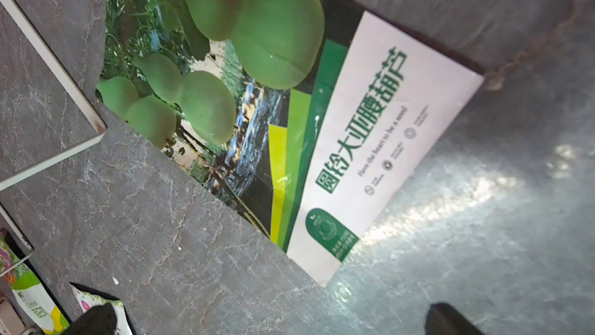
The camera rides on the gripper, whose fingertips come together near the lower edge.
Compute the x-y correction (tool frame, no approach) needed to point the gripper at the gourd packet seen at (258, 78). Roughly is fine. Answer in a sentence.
Adjust 0 cm left and 4 cm up.
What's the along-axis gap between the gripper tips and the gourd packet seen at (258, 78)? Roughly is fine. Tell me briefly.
Roughly 9 cm ahead of the tips.
